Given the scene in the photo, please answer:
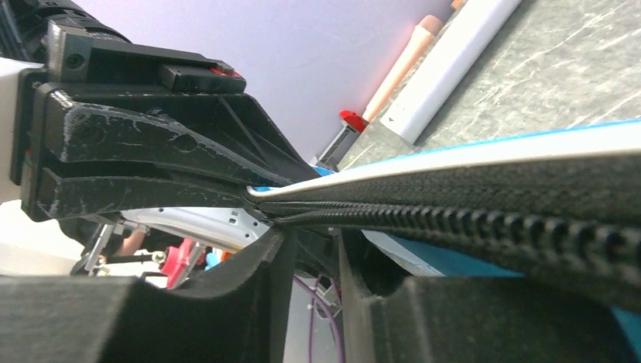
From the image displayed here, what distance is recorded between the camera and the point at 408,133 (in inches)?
20.69

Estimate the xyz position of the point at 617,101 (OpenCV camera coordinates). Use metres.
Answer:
(0.294, -0.079, 0.320)

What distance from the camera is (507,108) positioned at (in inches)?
16.72

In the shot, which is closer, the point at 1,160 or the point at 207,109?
the point at 1,160

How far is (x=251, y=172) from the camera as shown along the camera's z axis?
0.16 m

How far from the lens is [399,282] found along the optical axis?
7.5 cm

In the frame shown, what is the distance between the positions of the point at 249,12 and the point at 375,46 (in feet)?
0.81

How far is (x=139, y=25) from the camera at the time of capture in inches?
22.17

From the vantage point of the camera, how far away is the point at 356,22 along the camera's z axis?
24.92 inches

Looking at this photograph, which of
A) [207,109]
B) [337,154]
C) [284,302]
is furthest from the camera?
[337,154]

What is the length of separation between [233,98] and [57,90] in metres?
0.08

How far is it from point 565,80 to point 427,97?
17.9 centimetres

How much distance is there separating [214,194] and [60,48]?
0.08 m

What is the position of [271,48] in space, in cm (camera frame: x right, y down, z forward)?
(-9.2, -24.8, 62.7)

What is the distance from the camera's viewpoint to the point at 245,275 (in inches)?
3.13

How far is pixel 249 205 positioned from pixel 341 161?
57.4 cm

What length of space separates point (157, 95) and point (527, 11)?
52.7 cm

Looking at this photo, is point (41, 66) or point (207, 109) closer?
point (41, 66)

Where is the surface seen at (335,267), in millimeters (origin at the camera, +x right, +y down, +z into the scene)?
(22, 127, 496)

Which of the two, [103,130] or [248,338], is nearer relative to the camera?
[248,338]

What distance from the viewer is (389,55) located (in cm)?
67.9

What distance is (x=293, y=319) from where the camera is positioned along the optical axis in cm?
61.7

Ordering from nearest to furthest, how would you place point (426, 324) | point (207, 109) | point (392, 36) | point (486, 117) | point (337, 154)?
point (426, 324) < point (207, 109) < point (486, 117) < point (392, 36) < point (337, 154)
